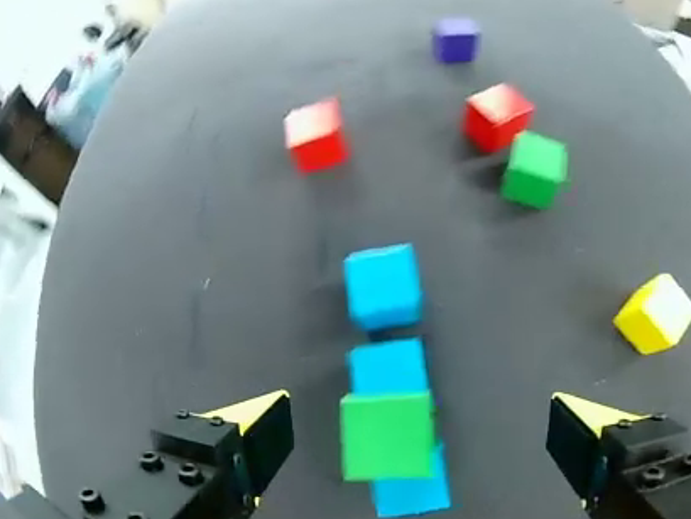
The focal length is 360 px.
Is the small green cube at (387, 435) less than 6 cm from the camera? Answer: no
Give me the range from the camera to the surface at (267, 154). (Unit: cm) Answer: I'd estimate 24.6 cm.
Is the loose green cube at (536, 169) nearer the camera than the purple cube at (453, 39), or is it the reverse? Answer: The loose green cube is nearer the lens.
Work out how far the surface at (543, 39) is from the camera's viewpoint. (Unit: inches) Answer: 10.3 in or so.
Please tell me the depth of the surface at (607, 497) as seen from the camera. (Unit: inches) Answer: It's about 2.1 in away.
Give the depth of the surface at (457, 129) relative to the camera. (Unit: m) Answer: Its depth is about 0.227 m.
